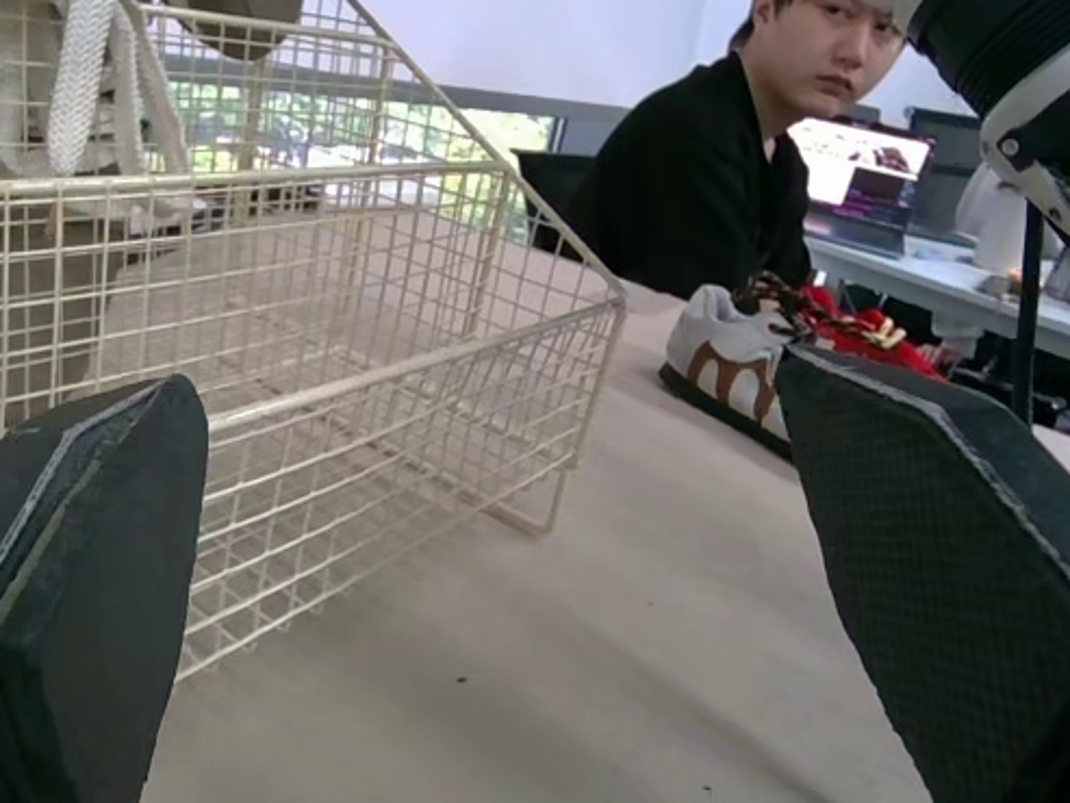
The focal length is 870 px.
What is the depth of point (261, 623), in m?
0.272
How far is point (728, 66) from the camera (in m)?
1.070
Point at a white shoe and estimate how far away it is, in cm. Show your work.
Pixel: (725, 350)
Endpoints: (716, 418), (775, 311)
Size in pixels = sqrt((775 - 716)^2 + (418 - 311)^2) = 122 px
Physical size: about 7.1 cm
Distance = focal length * physical size / size in pixels = 870 * 7.1 / 122 = 50.6 cm
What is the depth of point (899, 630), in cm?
7.7
